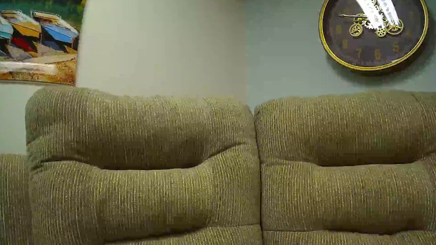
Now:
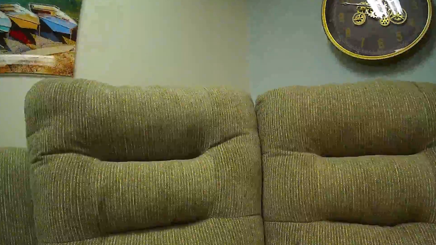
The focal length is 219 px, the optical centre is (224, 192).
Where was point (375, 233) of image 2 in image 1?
[374, 242]
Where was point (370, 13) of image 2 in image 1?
[367, 24]
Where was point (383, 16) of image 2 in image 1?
[379, 27]
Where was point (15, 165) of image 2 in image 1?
[14, 171]
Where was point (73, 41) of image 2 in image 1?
[74, 50]
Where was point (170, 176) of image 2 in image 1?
[169, 185]
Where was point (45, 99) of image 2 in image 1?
[46, 106]
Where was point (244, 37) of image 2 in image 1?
[243, 49]
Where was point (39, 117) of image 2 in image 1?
[40, 125]
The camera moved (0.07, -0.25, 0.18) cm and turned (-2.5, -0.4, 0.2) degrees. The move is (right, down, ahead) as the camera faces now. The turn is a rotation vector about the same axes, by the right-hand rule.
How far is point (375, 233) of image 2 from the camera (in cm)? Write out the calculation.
Same point in image 1: (374, 242)
Lens distortion: too large to triangulate
Depth ≈ 55.3 cm
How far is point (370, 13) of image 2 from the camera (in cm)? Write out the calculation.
Same point in image 1: (367, 24)
Lens distortion: too large to triangulate
Depth ≈ 86.9 cm
